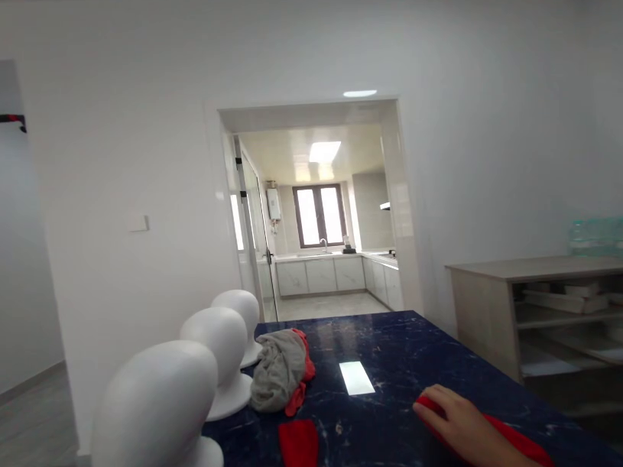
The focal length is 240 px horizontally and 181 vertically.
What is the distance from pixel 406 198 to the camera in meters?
1.17

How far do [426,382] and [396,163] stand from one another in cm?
114.4

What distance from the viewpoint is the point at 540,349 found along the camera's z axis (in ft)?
3.59

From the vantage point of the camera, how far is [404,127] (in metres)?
1.09

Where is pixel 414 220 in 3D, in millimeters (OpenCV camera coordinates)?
(488, -81, 1158)

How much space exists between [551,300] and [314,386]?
1.11 m

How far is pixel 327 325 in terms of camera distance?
1046mm

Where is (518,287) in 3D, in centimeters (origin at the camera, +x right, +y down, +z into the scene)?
(104.0, 36.0, 123.3)

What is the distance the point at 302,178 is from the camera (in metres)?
4.37

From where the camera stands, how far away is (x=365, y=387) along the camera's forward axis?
121.31 inches

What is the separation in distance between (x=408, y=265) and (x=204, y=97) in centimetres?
140.5

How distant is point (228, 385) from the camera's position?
1.834ft

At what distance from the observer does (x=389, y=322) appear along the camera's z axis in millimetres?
1027

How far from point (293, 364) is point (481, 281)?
83.5 cm

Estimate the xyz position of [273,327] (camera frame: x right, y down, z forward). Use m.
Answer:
(-0.187, 0.611, 1.166)

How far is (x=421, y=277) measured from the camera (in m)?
1.23
